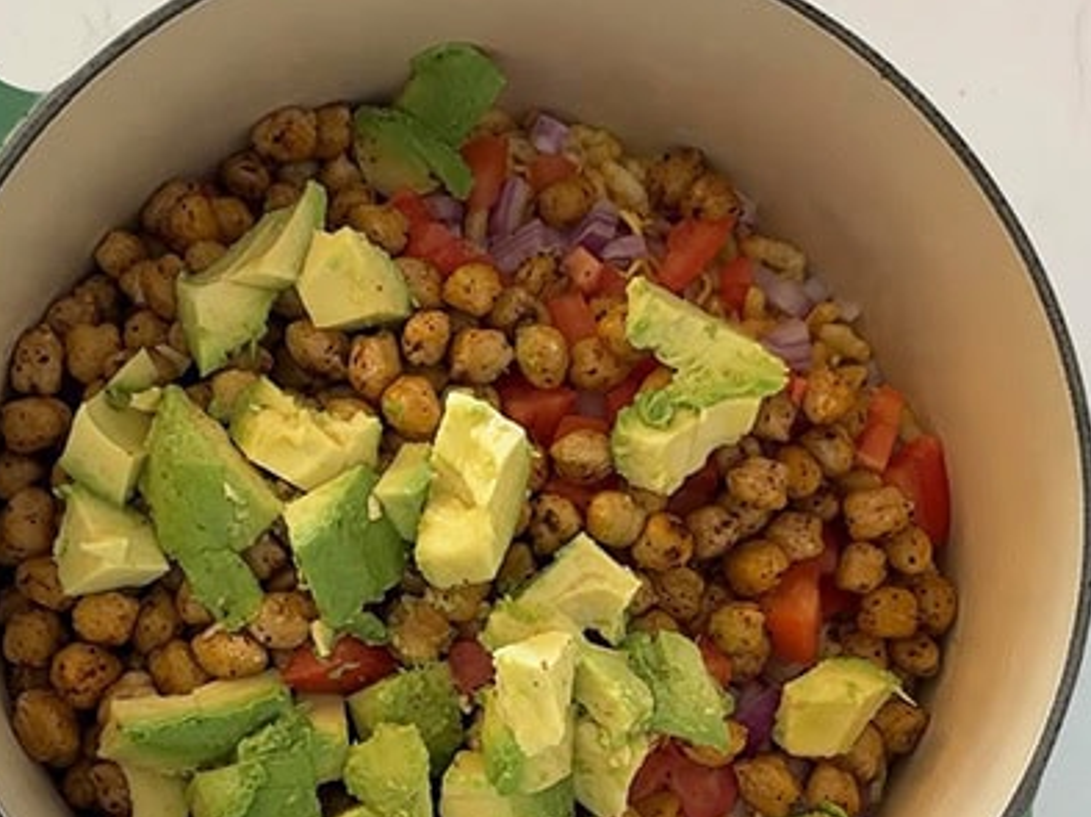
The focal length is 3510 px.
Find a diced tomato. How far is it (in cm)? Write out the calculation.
Position in the image: (339, 668)
Edges: (283, 674), (394, 660)
Span in the image = sqrt((394 - 283)**2 + (674 - 660)**2) = 112 px
Physical span ~ 2.5 cm
Distance = focal length * physical span / span in the image = 3510 * 2.5 / 112 = 78.3 cm
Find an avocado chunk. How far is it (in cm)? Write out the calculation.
Position in the image: (206, 505)
Edges: (170, 386), (242, 624)
Span in the image = sqrt((242 - 170)**2 + (624 - 386)**2) = 249 px
Physical span ~ 5.5 cm
Distance = focal length * physical span / span in the image = 3510 * 5.5 / 249 = 77.5 cm
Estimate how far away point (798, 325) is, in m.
0.84
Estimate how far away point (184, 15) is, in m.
0.76
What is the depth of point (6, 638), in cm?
79.2
